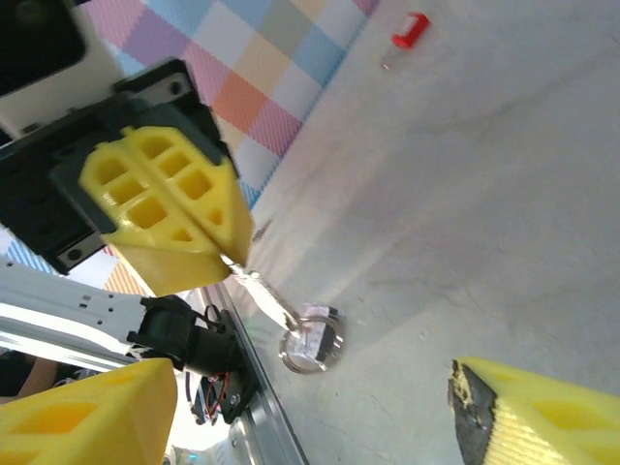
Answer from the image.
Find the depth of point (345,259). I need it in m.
around 0.452 metres
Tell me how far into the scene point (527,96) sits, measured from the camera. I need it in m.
around 0.347 metres
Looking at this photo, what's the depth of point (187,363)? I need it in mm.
around 501 millimetres
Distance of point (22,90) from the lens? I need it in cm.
around 13.4 centimetres
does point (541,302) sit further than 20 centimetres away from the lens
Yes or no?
yes
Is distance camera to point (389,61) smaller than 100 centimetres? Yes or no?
yes
